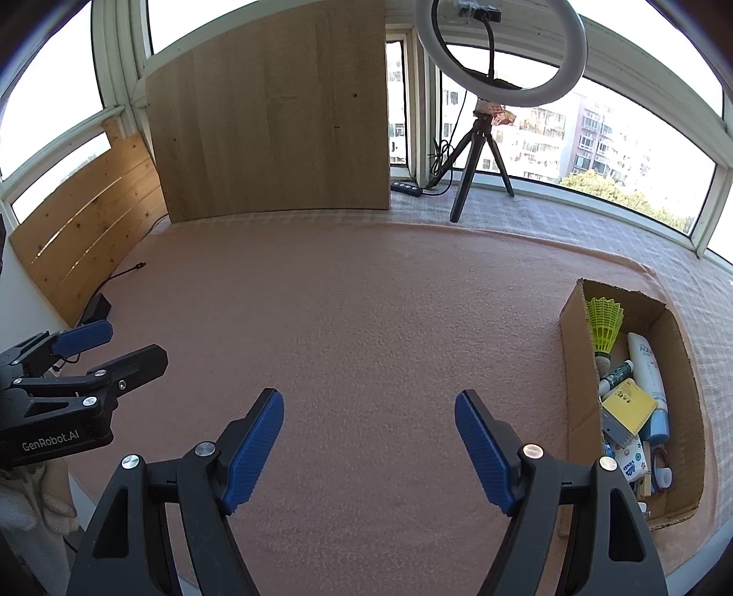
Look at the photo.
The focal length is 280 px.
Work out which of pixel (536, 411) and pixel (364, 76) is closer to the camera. pixel (536, 411)
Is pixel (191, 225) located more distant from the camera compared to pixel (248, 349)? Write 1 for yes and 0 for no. 1
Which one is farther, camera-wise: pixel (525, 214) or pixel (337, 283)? pixel (525, 214)
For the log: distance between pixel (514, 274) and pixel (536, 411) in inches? 7.6 inches
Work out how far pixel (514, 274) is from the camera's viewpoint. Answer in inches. 13.5 inches
